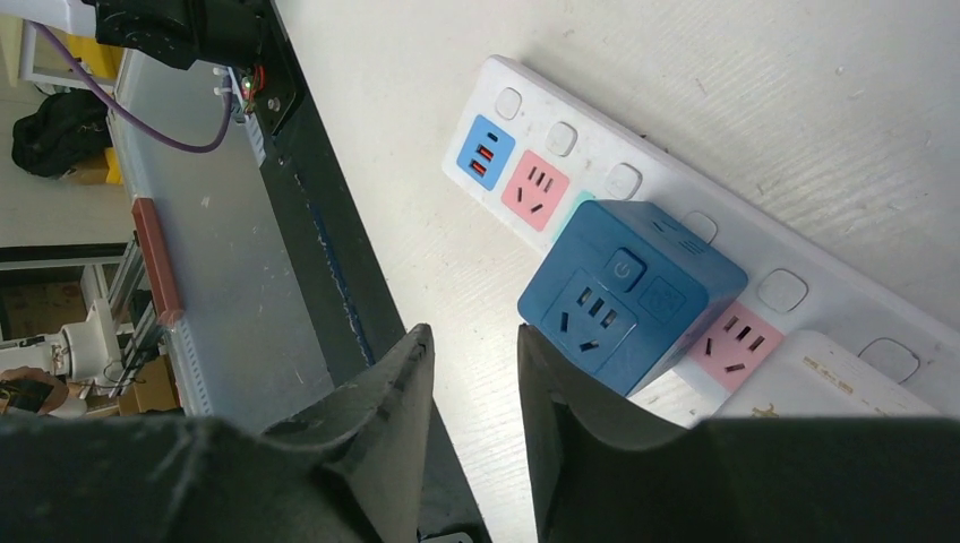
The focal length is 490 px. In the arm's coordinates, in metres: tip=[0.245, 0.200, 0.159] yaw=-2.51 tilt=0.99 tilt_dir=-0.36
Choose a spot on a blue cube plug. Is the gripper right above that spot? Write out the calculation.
Blue cube plug: pixel (631, 287)
Spot straight below the gripper: (568, 309)
Offset right in the image ≈ 0.026 m
Offset up in the image ≈ 0.010 m
Image right, in the arm's axes = (cos(yaw), sin(yaw)) = (cos(-2.51), sin(-2.51)) = (-0.807, -0.590)
Image up, in the arm's axes = (-sin(yaw), cos(yaw)) = (0.590, -0.807)
Move = offset right × image right + offset up × image up = 0.026 × (-0.807, -0.590) + 0.010 × (0.590, -0.807) = (-0.015, -0.023) m
New position = tip + move = (0.245, 0.200) + (-0.015, -0.023) = (0.230, 0.177) m
Length of the move = √((-0.015)² + (-0.023)²) = 0.027 m
Lined up (within 0.02 m)? 0.027 ≥ 0.02, so no
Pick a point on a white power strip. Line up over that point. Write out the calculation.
White power strip: pixel (808, 293)
Spot straight below the gripper: (568, 309)
Offset right in the image ≈ 0.072 m
Offset up in the image ≈ 0.005 m
Image right, in the arm's axes = (cos(yaw), sin(yaw)) = (cos(-2.51), sin(-2.51)) = (-0.807, -0.590)
Image up, in the arm's axes = (-sin(yaw), cos(yaw)) = (0.590, -0.807)
Move = offset right × image right + offset up × image up = 0.072 × (-0.807, -0.590) + 0.005 × (0.590, -0.807) = (-0.055, -0.047) m
New position = tip + move = (0.245, 0.200) + (-0.055, -0.047) = (0.190, 0.153) m
Length of the move = √((-0.055)² + (-0.047)²) = 0.072 m
Lined up before the move (within 0.02 m)? 0.072 ≥ 0.02, so no
